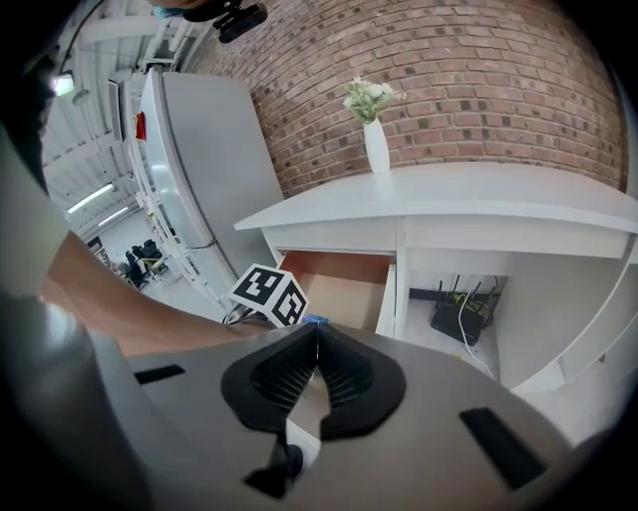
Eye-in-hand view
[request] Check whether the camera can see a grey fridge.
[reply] yes
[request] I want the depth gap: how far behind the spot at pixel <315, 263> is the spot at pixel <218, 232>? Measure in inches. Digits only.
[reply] 5.8
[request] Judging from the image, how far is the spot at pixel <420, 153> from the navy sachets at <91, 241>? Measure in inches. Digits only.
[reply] not found
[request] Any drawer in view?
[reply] yes
